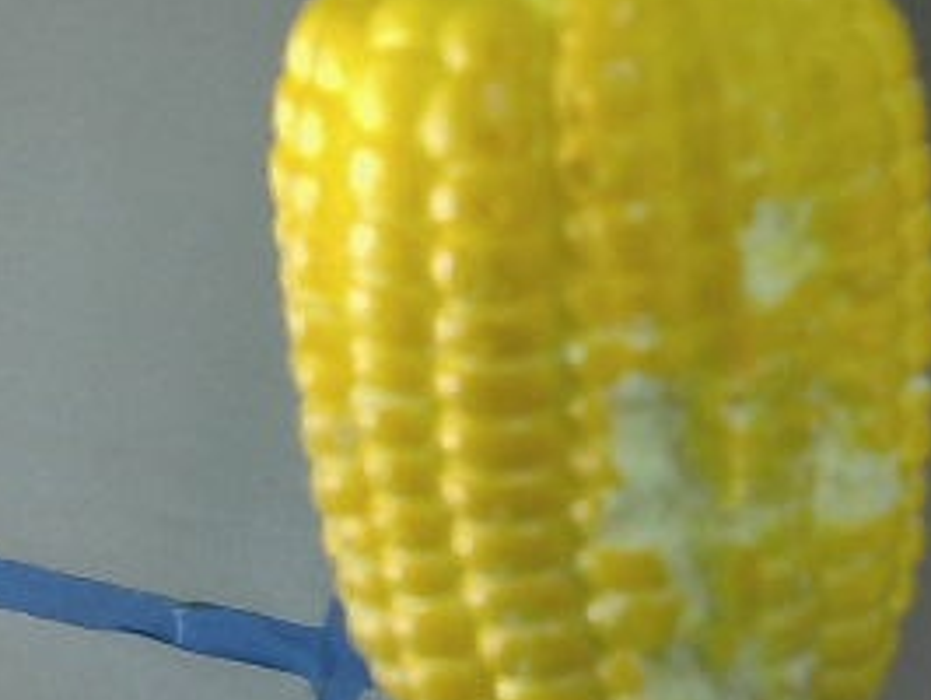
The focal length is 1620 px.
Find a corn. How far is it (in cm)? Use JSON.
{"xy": [603, 169], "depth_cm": 10.5}
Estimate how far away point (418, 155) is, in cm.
10.7
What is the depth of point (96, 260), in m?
0.295
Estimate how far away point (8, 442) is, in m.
0.301
